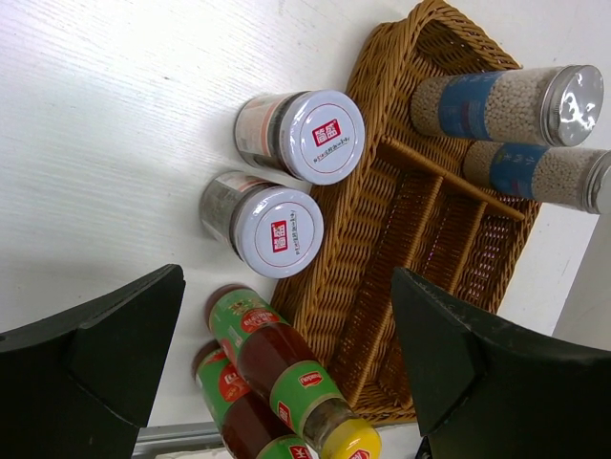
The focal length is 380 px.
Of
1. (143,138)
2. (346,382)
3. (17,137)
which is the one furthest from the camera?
(346,382)

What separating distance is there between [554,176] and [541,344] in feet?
1.162

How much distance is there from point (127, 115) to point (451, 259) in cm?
35.5

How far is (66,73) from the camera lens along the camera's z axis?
0.241 metres

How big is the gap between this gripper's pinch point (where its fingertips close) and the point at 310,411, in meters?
0.105

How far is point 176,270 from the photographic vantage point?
14.6 cm

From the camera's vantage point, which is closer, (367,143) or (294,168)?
(294,168)

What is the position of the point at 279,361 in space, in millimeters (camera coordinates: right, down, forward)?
(-12, 84, 243)

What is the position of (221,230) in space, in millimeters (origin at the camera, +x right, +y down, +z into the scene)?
(-53, -1, 262)

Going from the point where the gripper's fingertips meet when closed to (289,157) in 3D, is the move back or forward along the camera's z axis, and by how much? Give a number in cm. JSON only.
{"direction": "forward", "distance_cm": 8.6}

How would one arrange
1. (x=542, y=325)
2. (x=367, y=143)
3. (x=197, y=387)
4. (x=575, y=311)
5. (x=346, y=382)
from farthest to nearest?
(x=575, y=311) > (x=542, y=325) > (x=346, y=382) > (x=197, y=387) > (x=367, y=143)

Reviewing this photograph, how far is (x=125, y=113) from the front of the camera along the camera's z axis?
0.264 m

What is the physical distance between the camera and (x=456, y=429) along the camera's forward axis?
3.38 inches

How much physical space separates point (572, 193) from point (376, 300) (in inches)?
8.21

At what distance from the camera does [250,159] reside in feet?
0.976

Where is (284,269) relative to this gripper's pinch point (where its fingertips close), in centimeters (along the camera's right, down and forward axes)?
(-0.4, 0.7, 10.3)

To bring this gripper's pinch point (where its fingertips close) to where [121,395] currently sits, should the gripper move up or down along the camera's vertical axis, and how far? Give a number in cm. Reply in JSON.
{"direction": "down", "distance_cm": 2.7}

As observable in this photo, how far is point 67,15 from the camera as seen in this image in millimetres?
233

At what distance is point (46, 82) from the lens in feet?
0.777

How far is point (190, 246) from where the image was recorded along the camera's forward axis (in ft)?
1.028

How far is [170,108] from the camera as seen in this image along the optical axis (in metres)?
0.278

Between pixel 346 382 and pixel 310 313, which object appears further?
pixel 346 382

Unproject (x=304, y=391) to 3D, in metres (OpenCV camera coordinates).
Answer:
(0.004, 0.094, 0.222)

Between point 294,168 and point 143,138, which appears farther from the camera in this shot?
point 143,138

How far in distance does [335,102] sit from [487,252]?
0.348 metres

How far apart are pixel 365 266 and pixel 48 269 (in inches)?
11.48

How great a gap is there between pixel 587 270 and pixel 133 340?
940 millimetres
